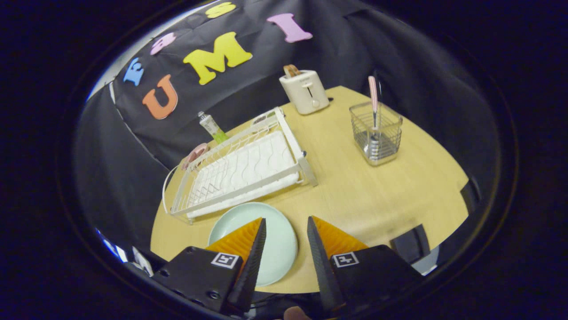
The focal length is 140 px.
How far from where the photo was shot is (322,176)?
0.282 metres

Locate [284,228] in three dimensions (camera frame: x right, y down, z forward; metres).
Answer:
(-0.006, 0.122, 0.214)

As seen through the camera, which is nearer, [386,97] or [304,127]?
[304,127]

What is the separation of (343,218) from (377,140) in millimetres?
167

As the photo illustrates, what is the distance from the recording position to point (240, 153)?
47.2cm

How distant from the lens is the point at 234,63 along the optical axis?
0.543 metres

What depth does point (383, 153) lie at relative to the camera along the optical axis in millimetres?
232

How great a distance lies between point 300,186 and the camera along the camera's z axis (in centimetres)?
28.0

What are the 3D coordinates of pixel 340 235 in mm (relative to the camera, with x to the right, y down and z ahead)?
(42, 67, 97)

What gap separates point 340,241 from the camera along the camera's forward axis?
0.088 meters

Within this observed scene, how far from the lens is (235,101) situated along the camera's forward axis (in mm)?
716

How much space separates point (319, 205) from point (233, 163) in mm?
317

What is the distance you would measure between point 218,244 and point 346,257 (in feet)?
0.297

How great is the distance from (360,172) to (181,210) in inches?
16.99

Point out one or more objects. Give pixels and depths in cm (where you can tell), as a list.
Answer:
- spoon (374,99)
- plate (277,242): 20.4 cm
- dish rack (248,169): 38.8 cm
- table (376,200): 19.7 cm
- wire basket (376,133)

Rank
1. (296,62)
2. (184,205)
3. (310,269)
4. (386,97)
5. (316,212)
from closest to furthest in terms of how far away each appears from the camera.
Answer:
(310,269), (316,212), (184,205), (296,62), (386,97)

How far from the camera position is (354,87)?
72.7cm

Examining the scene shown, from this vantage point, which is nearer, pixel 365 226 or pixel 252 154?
pixel 365 226
